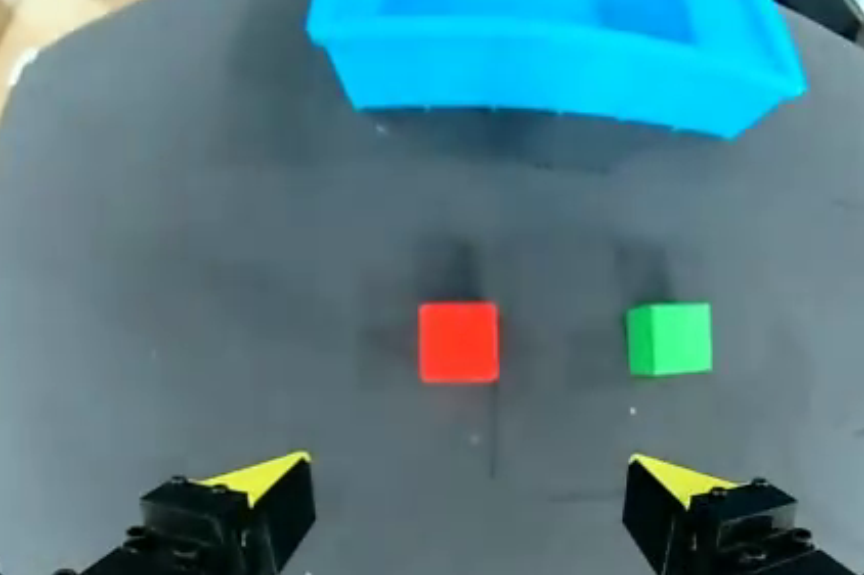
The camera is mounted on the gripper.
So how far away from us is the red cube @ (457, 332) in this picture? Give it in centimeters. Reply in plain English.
The red cube @ (457, 332) sits 16.8 centimeters from the camera.
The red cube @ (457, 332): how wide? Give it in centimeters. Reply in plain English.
From the image, the width of the red cube @ (457, 332) is estimated at 3.0 centimeters.
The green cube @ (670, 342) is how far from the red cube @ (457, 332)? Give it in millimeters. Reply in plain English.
The vector from the red cube @ (457, 332) to the green cube @ (670, 342) has a length of 91 millimeters.
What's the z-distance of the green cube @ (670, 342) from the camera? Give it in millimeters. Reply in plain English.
The distance from the camera to the green cube @ (670, 342) is 171 millimeters.
